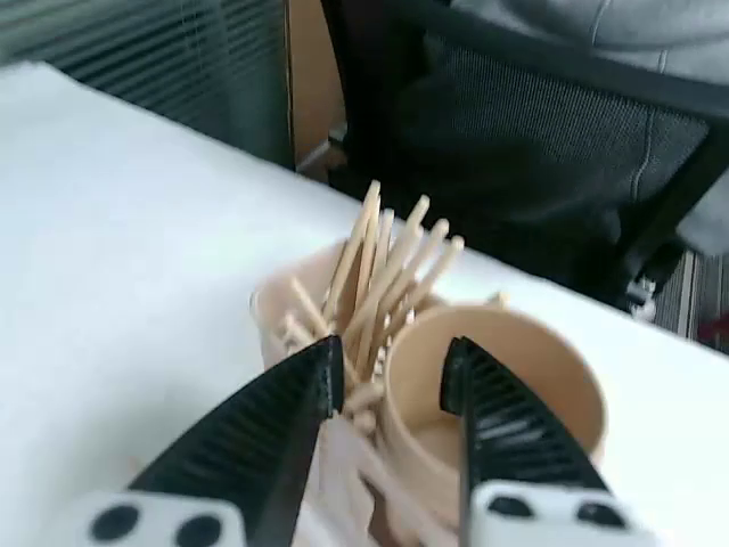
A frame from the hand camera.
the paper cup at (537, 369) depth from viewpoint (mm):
211
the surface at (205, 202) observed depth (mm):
487
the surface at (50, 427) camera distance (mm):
337
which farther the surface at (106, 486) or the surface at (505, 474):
surface at (106, 486)
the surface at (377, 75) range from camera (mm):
563
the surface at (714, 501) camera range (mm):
342
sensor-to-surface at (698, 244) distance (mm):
513
